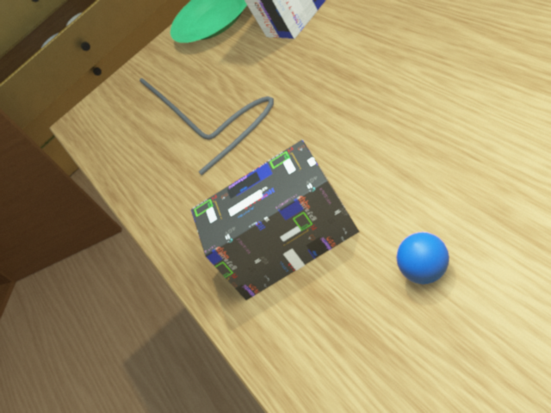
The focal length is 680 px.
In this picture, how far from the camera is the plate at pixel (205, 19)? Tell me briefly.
That's 42.2 inches.
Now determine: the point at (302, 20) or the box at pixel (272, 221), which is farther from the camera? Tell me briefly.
The point at (302, 20), it's more distant.
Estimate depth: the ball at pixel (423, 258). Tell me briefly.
Its depth is about 21.3 inches.
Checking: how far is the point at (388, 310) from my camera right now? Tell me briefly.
22.5 inches, roughly.
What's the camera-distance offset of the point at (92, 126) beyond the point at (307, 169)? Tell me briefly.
16.5 inches farther.
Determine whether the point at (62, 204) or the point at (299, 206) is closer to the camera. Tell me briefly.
The point at (299, 206), by the look of it.
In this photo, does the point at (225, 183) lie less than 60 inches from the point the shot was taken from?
Yes
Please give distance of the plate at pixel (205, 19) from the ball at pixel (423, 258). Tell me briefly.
26.3 inches or so.
